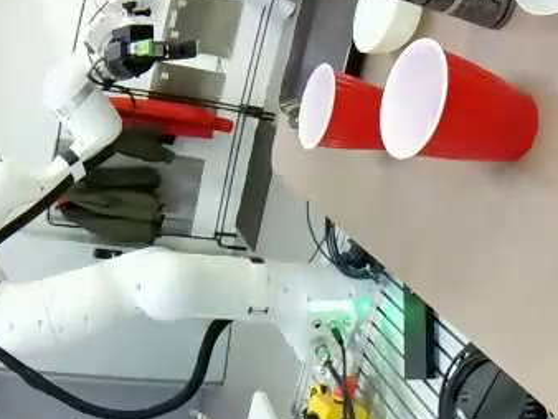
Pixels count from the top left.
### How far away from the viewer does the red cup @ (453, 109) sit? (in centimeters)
42.6cm.

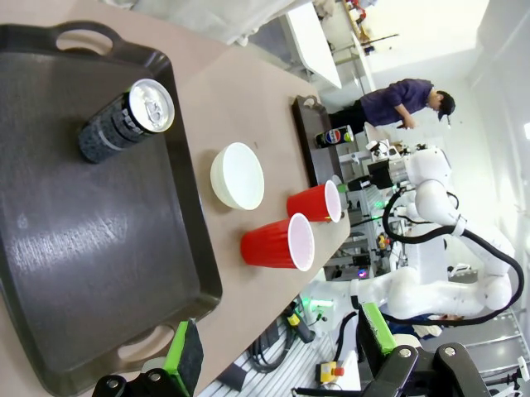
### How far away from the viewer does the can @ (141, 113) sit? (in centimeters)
23.1cm.

